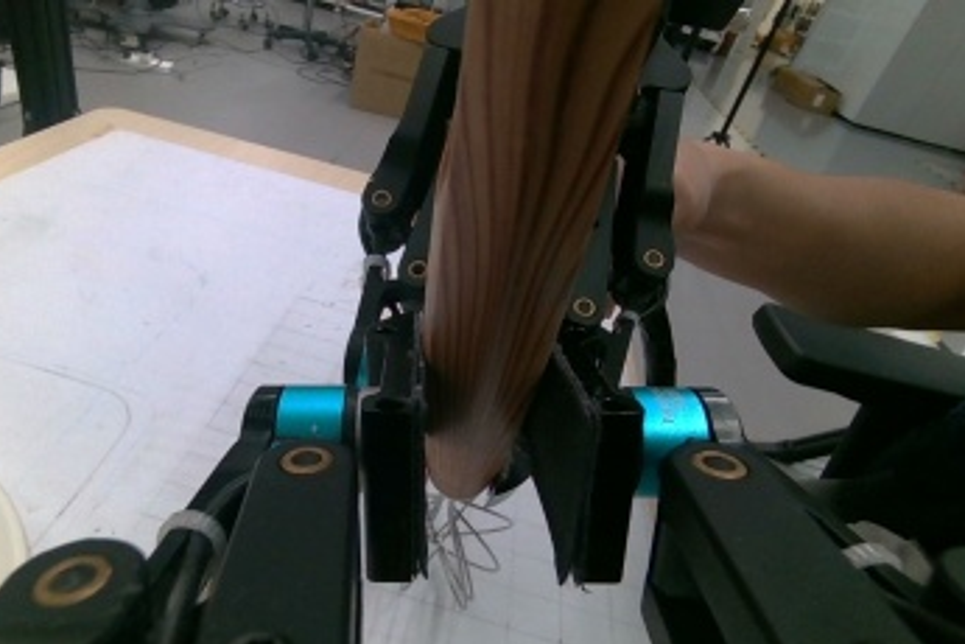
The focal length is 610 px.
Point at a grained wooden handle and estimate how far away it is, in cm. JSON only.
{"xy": [555, 51], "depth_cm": 6.1}
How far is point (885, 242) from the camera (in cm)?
32.1
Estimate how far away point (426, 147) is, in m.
0.16
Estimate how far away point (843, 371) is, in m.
0.41
